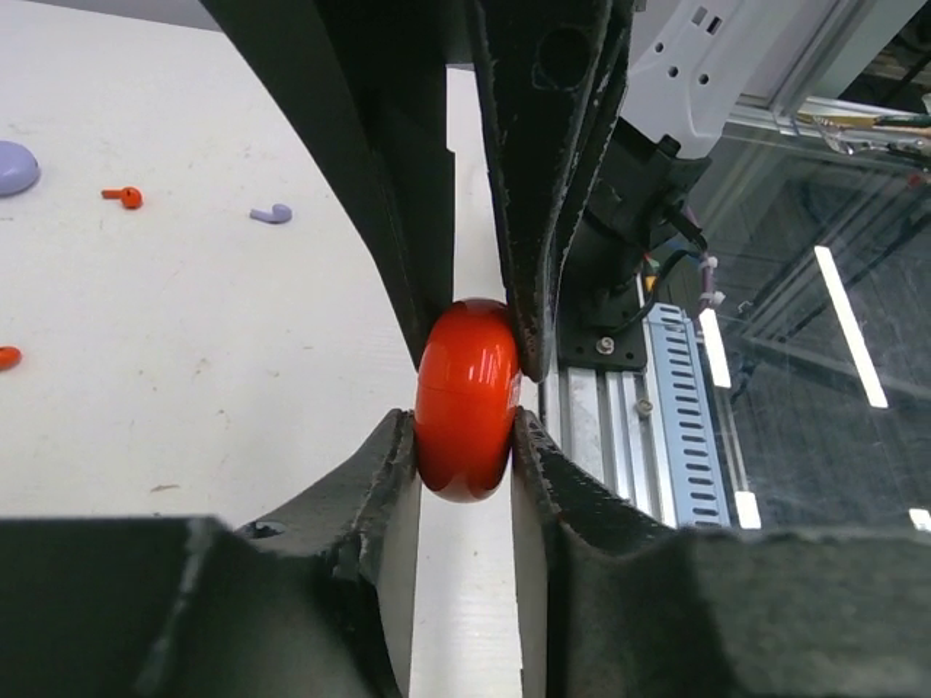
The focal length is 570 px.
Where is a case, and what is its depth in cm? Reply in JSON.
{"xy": [469, 381], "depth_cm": 11.8}
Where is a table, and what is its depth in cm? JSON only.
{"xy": [220, 335], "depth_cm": 40.4}
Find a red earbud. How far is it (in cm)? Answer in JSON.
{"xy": [124, 197], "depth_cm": 44.7}
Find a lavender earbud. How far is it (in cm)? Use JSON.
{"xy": [272, 214], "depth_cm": 46.5}
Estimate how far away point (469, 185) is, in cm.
52.4
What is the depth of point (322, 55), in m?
0.086
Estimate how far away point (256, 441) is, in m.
0.367
